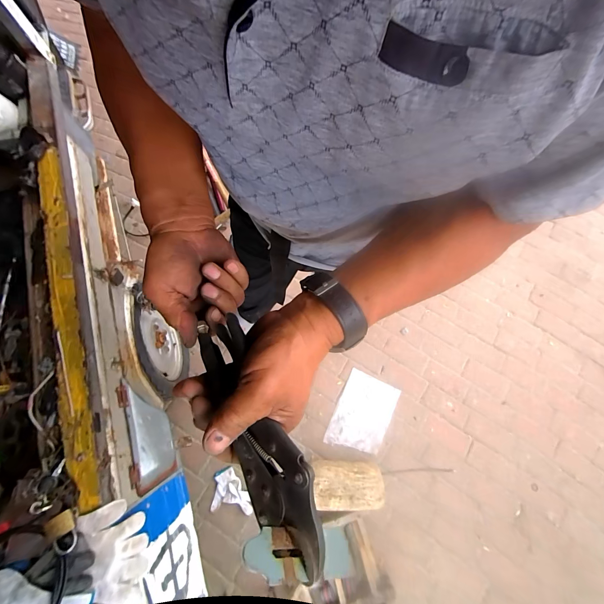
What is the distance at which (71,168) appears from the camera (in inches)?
29.02

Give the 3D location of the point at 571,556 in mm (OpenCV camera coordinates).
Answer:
(964, 911, 988)

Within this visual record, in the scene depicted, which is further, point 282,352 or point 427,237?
point 427,237

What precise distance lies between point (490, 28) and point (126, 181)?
169.5 cm

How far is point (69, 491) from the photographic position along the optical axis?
1.647 ft

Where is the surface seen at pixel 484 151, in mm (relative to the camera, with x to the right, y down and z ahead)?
(101, -83, 155)

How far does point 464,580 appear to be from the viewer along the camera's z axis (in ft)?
3.124

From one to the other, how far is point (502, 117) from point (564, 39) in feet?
0.096

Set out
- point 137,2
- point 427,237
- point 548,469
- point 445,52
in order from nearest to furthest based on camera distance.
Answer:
point 445,52 → point 137,2 → point 427,237 → point 548,469

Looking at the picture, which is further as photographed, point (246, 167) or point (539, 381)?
point (539, 381)

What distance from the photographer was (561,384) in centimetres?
120.2

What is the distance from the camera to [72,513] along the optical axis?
482 millimetres

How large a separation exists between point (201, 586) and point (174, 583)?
0.512ft

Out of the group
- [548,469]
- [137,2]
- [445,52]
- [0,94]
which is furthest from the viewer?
[548,469]

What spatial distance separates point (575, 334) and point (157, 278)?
1.709 m

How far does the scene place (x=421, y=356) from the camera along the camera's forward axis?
4.103 feet

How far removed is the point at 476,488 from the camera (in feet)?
3.519

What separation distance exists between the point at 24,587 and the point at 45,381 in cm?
33.3

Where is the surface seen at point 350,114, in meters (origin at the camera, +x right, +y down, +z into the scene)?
(0.027, -0.104, 0.157)

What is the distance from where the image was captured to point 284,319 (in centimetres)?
23.6

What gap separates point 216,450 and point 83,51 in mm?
2226

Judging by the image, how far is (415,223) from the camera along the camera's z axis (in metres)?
0.268

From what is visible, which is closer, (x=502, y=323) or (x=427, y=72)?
(x=427, y=72)
